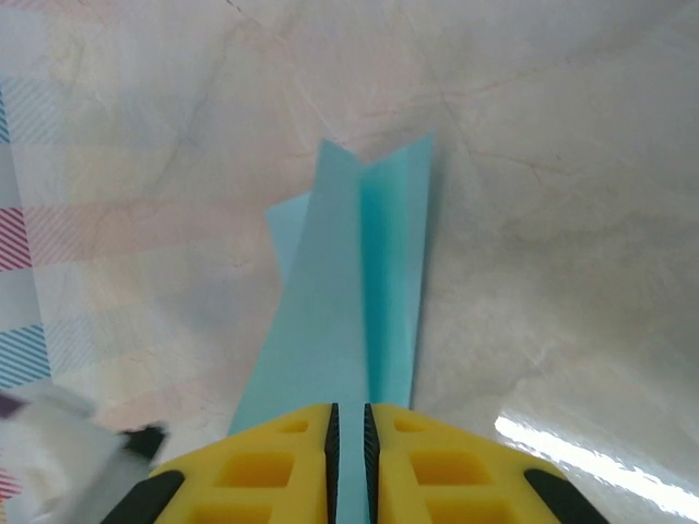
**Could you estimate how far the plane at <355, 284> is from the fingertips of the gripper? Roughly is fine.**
Close to 6 cm.

